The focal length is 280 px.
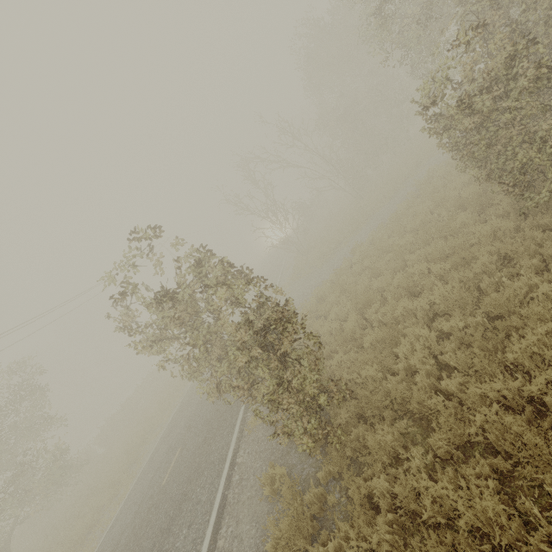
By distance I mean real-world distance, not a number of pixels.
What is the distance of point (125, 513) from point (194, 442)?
12.1 ft

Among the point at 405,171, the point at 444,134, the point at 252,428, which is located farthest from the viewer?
the point at 405,171

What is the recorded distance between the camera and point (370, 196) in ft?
70.9

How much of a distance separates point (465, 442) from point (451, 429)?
30 cm

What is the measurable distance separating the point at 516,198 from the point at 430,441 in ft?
19.6

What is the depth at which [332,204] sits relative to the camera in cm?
3234

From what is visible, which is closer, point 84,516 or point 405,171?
point 84,516

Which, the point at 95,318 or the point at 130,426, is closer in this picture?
the point at 130,426

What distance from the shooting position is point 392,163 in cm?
2481

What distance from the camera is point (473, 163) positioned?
7.74 m

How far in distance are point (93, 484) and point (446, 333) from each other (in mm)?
22486

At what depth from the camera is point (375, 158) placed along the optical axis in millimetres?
25641

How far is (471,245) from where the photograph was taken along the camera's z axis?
8.06m

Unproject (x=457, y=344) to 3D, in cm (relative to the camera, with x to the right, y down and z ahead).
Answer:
(377, 142, 573)

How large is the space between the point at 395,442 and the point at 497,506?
181cm

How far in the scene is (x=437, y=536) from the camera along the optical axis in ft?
11.2

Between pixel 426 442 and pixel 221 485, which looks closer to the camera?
pixel 426 442

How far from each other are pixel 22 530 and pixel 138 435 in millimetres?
10835

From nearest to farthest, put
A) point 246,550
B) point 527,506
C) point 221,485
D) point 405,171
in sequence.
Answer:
point 527,506
point 246,550
point 221,485
point 405,171

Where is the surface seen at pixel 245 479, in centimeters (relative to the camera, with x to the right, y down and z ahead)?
(-81, 538, 732)

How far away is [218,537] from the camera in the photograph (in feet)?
20.9

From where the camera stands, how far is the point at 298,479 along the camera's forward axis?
5.48 metres
